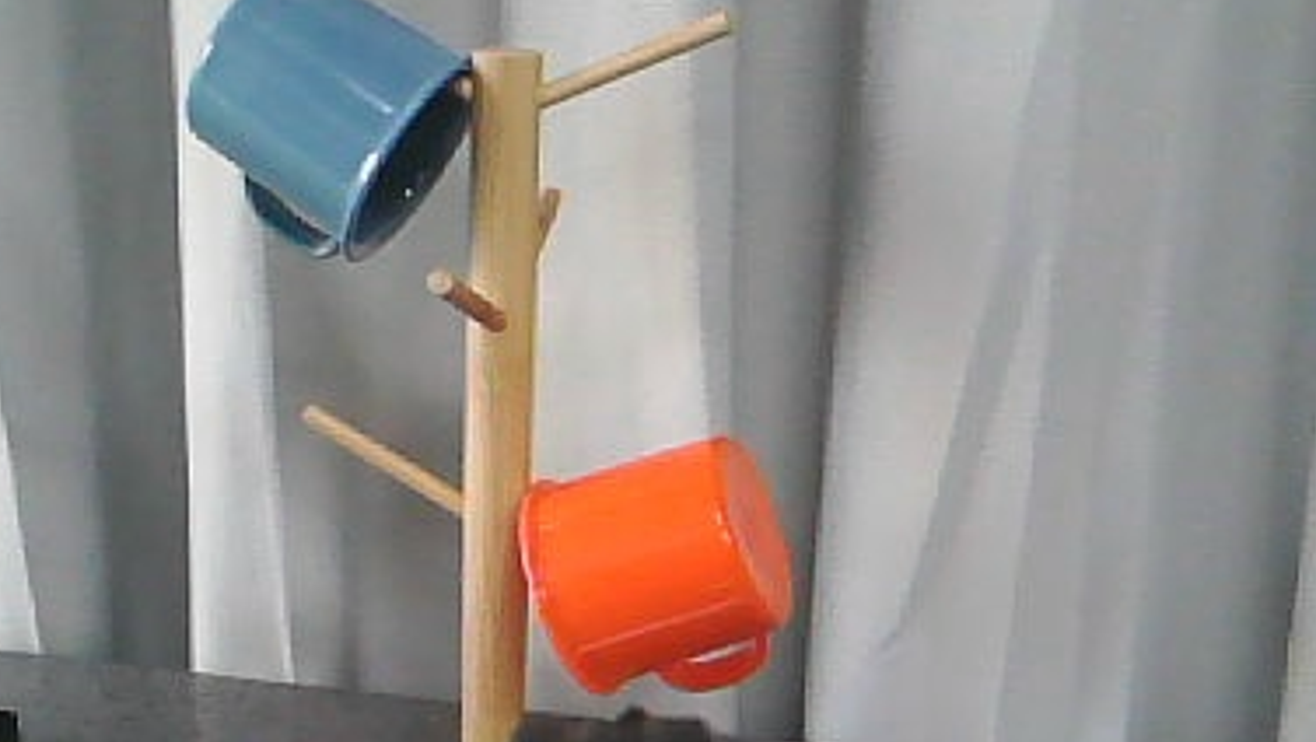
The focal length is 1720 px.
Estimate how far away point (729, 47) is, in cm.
62.2
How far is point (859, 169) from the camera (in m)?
0.645
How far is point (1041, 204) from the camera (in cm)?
61.7
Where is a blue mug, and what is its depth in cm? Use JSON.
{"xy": [341, 110], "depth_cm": 51.8}
